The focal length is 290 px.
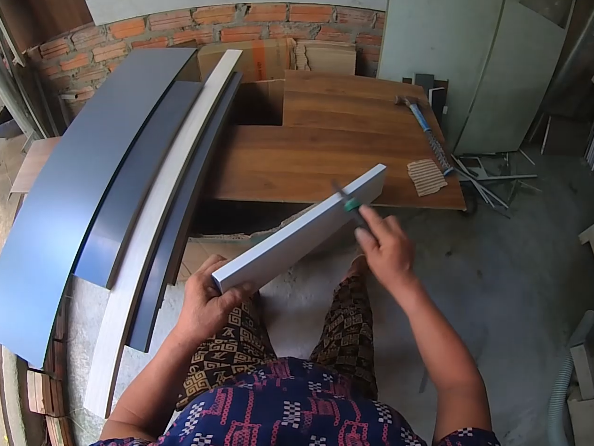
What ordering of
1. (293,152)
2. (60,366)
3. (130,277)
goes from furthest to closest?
(60,366), (293,152), (130,277)

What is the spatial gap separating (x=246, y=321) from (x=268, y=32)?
1.043m

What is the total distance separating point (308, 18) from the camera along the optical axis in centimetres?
96.8

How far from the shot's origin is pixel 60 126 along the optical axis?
103.0cm

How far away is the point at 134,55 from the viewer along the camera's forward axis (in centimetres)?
68.1

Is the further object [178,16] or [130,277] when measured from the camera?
[178,16]

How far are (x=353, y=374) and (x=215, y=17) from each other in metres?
1.223

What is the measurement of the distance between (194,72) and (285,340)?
3.622ft

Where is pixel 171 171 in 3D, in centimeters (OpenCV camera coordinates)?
(-25.1, -10.1, 53.5)

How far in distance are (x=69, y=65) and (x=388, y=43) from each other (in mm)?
1400

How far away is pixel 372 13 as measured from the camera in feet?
3.154

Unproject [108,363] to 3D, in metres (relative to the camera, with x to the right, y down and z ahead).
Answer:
(-0.303, 0.240, 0.360)

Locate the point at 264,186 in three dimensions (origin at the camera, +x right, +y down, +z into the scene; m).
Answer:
(-0.069, -0.077, 0.608)

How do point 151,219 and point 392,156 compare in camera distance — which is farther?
point 392,156

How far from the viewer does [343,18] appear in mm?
969

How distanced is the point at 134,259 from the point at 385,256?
0.420m

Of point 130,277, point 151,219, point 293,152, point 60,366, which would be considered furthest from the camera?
point 60,366

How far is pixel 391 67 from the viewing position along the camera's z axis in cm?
100.9

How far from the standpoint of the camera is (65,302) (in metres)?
0.936

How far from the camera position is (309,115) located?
0.721 meters

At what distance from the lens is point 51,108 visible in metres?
0.955

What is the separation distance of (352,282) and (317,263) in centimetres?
19.6
